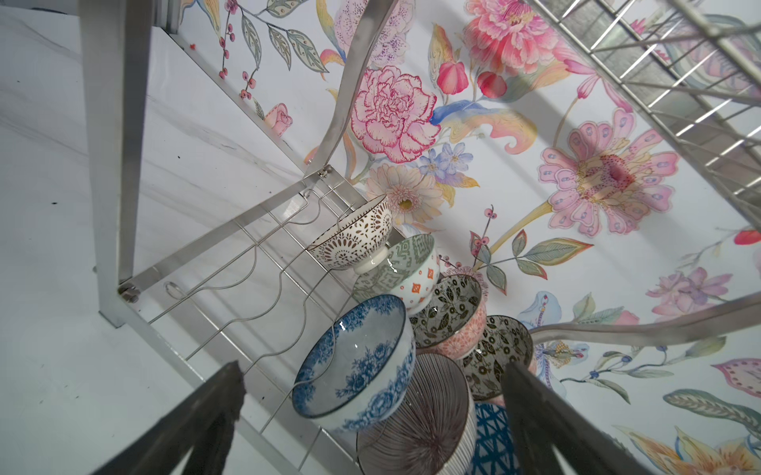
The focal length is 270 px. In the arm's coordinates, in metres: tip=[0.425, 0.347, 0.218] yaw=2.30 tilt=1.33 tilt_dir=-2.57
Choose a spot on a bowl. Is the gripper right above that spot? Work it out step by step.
Bowl: pixel (366, 329)
Where the gripper would land: (230, 460)
Error right in the picture ≈ 0.089 m
Error up in the picture ≈ 0.099 m
Picture right, in the arm's axes = (cos(yaw), sin(yaw)) = (cos(2.30), sin(2.30)) = (-0.666, 0.746)
Picture up, in the arm's axes = (-sin(yaw), cos(yaw)) = (-0.746, -0.666)
Move = error right × picture right + error up × picture up = 0.089 × (-0.666, 0.746) + 0.099 × (-0.746, -0.666) = (-0.133, 0.000) m
New position = tip + move = (0.425, 0.347) + (-0.133, 0.000) = (0.292, 0.347) m
Distance to move = √((-0.133)² + 0.000²) = 0.133 m
Lined up (within 0.02 m)? 0.133 ≥ 0.02, so no
